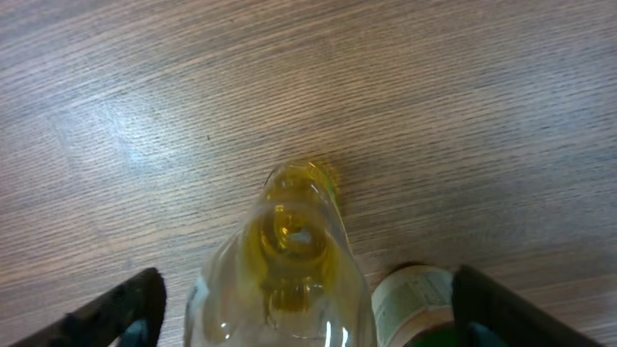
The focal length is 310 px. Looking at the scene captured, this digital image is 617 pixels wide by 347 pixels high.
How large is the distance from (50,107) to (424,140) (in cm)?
22.9

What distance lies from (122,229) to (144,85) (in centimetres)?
9.4

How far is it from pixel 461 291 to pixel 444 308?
7.5 cm

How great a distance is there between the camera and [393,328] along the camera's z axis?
158 mm

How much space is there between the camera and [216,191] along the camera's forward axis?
196mm

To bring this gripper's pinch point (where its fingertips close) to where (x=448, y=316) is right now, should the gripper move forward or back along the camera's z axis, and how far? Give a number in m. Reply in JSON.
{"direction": "forward", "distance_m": 0.052}

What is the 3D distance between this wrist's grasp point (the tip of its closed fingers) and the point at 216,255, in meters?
0.119

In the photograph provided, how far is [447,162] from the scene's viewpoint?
7.44 inches

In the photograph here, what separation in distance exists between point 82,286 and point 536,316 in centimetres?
25.4

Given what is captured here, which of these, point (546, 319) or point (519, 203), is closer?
point (546, 319)

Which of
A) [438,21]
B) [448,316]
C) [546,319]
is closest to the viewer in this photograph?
[546,319]

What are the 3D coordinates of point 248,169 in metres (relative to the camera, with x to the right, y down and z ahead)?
(-0.038, -0.003, 0.193)

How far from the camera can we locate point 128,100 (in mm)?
188

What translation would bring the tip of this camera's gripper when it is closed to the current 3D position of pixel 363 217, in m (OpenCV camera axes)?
(0.035, -0.007, 0.101)

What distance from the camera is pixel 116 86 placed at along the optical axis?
18.7 cm

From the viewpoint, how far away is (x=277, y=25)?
0.178m

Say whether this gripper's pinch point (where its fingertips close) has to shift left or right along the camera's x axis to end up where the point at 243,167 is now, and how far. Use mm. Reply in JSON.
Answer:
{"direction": "left", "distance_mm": 40}

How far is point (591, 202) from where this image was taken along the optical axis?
7.51 inches

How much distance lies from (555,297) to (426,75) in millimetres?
168

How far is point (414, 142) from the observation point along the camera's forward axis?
0.615 ft

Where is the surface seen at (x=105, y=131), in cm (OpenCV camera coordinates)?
(-12.6, -2.6, 19.2)

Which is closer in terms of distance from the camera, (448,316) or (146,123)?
(448,316)

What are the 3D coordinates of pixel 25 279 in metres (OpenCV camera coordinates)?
(-0.193, 0.071, 0.211)

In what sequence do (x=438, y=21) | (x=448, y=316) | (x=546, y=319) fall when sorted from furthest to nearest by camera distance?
(x=438, y=21) → (x=448, y=316) → (x=546, y=319)

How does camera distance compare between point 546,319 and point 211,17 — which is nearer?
point 546,319

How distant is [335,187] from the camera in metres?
0.193

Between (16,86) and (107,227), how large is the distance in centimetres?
10.1
